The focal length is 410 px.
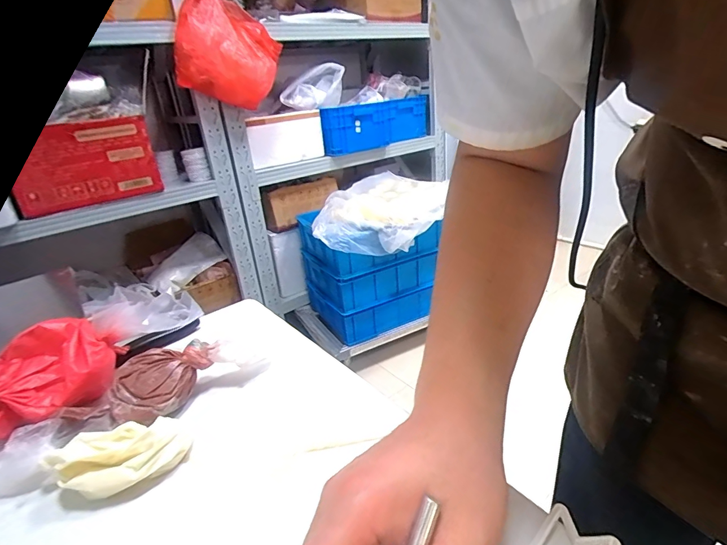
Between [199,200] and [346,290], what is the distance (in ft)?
2.280

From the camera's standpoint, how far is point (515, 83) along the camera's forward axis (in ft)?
0.862

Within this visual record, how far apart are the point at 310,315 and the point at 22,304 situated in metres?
1.328

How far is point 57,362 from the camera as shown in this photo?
38.2 cm

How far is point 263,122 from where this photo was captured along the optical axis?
5.643 feet

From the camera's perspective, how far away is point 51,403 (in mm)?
353

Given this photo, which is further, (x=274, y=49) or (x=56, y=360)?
(x=274, y=49)

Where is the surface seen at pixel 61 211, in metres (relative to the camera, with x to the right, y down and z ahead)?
(-0.940, -0.191, 1.263)

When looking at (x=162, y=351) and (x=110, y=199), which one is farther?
(x=110, y=199)

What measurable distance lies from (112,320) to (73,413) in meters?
0.095

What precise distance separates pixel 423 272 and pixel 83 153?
1.288m

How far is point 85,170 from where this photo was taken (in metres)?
1.264

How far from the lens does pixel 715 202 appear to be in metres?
0.272

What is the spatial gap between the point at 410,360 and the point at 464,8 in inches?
66.71

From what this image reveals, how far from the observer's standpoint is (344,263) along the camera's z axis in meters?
1.574

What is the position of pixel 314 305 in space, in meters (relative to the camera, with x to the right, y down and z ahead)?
(-0.232, 0.157, 1.929)

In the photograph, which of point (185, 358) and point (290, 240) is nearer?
point (185, 358)

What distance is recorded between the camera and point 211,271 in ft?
5.905

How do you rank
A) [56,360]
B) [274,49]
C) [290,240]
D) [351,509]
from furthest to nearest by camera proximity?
[290,240], [274,49], [56,360], [351,509]

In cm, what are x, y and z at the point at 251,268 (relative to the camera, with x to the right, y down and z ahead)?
(-49.6, -1.9, 179.6)

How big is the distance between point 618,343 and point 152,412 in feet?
1.571

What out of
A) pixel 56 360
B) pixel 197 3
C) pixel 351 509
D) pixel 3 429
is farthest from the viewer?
pixel 197 3

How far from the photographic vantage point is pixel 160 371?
0.364m
